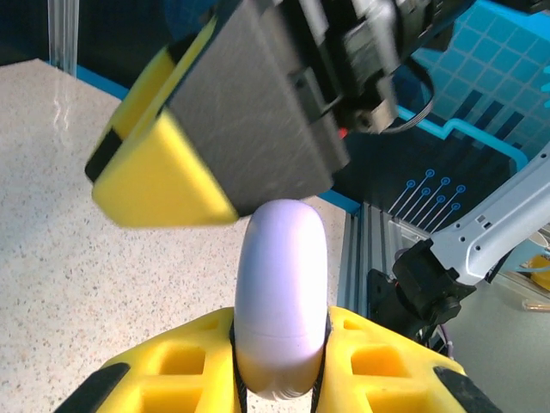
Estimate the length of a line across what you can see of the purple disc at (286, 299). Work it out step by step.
True span ≈ 1.9 cm
Edge pixels: (235, 299), (326, 299)
Span in pixels = 326 - 235 = 91 px
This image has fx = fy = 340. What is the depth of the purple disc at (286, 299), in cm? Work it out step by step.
Depth = focal length × true span / span in pixels = 340 × 1.9 / 91 = 7.1 cm
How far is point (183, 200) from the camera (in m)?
0.09
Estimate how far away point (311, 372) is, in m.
0.07
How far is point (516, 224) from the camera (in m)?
0.35
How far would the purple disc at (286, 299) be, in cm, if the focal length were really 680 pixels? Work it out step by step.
Depth = focal length × true span / span in pixels = 680 × 1.9 / 91 = 14.2 cm
